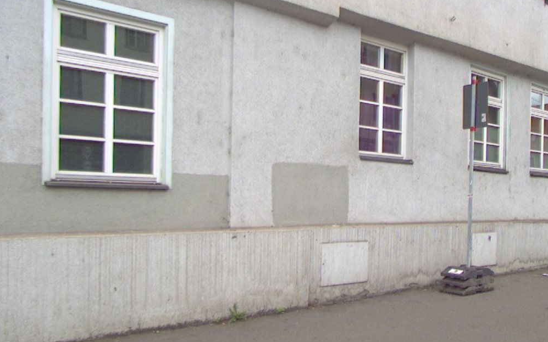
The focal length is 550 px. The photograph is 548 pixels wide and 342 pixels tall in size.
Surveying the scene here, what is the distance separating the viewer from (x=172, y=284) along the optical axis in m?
5.49

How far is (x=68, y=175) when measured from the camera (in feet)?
17.2

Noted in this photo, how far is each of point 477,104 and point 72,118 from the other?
539 cm

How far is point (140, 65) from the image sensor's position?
5656 mm

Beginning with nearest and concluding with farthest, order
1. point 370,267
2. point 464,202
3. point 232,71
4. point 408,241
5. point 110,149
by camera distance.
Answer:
point 110,149 → point 232,71 → point 370,267 → point 408,241 → point 464,202

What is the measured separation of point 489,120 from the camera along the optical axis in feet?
25.4

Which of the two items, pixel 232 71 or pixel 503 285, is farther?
pixel 503 285

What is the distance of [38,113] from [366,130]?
446cm

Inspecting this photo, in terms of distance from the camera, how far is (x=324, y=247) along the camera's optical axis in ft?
21.9

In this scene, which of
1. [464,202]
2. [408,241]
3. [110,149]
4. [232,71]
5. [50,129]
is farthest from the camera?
[464,202]

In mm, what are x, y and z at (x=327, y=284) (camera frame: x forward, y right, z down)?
(6666, 664, 1355)

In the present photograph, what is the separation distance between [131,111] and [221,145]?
3.33 feet

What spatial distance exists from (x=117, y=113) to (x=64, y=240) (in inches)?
52.3

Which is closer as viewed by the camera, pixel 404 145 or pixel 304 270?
pixel 304 270

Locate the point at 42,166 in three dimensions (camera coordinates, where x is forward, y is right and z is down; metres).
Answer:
(5.03, -2.05, -0.04)

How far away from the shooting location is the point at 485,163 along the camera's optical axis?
29.8ft

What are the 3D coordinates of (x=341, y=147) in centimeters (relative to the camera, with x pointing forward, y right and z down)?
(707, 88, -29)

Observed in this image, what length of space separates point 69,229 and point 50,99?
45.2 inches

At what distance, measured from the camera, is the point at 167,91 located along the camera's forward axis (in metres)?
5.77

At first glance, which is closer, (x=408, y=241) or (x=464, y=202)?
(x=408, y=241)

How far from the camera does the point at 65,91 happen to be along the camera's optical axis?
5255mm

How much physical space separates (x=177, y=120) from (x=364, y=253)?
118 inches

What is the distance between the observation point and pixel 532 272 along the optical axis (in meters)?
9.26
